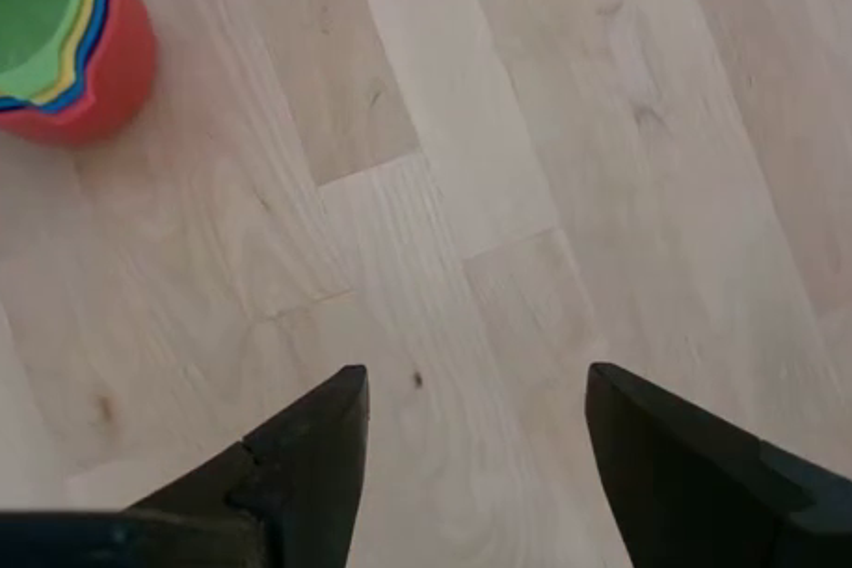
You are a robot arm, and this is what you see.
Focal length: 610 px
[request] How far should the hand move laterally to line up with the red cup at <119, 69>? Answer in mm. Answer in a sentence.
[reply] The TCP must translate sideways to align with the red cup at <119, 69>, by 120 mm to the left.
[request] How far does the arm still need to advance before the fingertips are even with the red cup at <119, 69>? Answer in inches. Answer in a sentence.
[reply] The remaining forward travel before the fingers are even with the red cup at <119, 69> is 5.4 in.
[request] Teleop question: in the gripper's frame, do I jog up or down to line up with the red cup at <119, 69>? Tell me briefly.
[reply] It's up.
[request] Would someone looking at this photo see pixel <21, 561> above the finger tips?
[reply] No.
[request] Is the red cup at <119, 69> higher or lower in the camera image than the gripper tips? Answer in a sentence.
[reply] The red cup at <119, 69> is higher in the camera image.
